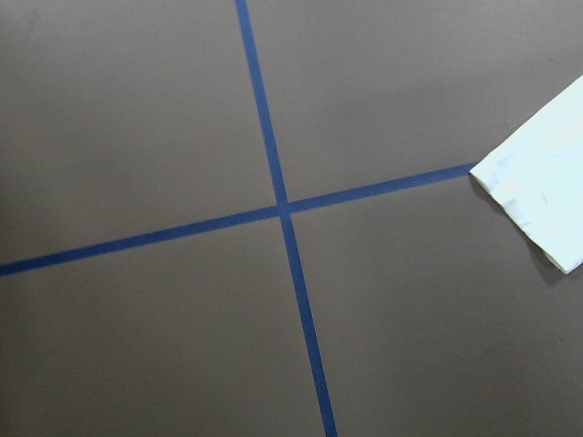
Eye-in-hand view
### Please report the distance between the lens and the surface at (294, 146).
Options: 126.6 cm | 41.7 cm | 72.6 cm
41.7 cm

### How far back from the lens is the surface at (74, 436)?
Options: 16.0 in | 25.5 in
16.0 in

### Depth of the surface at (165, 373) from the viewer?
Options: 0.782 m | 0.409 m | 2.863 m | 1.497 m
0.409 m

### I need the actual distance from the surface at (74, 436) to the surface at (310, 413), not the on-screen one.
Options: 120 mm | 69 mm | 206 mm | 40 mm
206 mm

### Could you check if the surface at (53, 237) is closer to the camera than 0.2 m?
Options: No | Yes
No

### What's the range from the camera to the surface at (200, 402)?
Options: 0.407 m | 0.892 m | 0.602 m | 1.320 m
0.407 m

